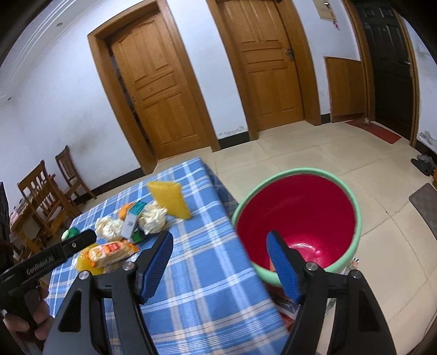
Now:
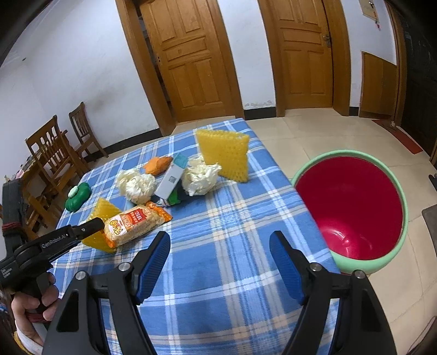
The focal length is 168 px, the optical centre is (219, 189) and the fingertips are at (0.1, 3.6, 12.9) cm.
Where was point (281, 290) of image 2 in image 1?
[208, 302]
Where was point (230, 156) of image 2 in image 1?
[172, 201]
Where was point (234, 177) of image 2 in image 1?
[180, 215]
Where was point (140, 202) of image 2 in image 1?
[114, 242]
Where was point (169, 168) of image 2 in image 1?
[127, 216]
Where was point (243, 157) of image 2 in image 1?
[181, 201]
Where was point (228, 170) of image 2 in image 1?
[175, 211]
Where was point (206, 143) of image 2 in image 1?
[154, 192]
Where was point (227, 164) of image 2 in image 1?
[172, 206]
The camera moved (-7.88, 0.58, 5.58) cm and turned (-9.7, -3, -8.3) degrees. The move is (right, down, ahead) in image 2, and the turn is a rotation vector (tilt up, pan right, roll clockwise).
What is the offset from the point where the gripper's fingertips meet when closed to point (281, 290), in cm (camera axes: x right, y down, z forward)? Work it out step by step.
Same point in image 1: (208, 302)
Lens distortion: too large to triangulate
Depth by eye ≈ 13.1 cm
Right of the camera ≈ 5.9 cm
Down from the camera ≈ 9.6 cm
From the fingertips = (right, down, depth) - fingertips = (5.9, 9.6, 13.1) - (0.1, 3.6, 12.9) = (5.8, 6.0, 0.2) cm
Between the fingers? no
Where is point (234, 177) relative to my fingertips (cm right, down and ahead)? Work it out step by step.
Same point in image 1: (180, 215)
Lens distortion: small
Corrected for the turn = (180, 215) rotated by (9.7, 3, 8.3) degrees = (188, 181)
Shift in x = 188 - 234 = -46 px
Pixels from centre = 188 - 219 = -31 px
Depth = (focal length · move right - pixels from centre · move ahead) / shift = (168 · (-7.88) - (-31) · 5.58) / (-46) = (-1323.84 - (-172.98)) / (-46) = -1150.86 / (-46) = 25.0 cm
Right of the camera = (x - centre x) · depth / focal length = (234 - 219) · 25.0 / 168 = 2.2 cm
Down from the camera = (y - centre y) · depth / focal length = (177 - 189) · 25.0 / 168 = -1.8 cm
From the fingertips = (right, down, depth) - fingertips = (2.2, -1.8, 25.0) - (0.1, 3.6, 12.9) = (2.1, -5.4, 12.1) cm
Between the fingers? no
